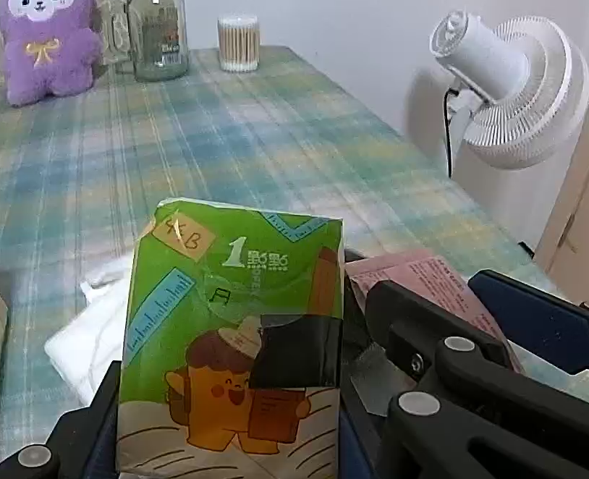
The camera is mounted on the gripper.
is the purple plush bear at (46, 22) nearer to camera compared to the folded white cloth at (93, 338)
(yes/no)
No
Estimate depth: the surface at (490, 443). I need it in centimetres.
Somewhere near 5.8 centimetres.
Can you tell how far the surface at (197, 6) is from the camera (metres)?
Depth: 0.601 metres.
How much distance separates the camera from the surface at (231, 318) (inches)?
About 4.0 inches.
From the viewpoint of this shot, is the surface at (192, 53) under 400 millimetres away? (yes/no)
No
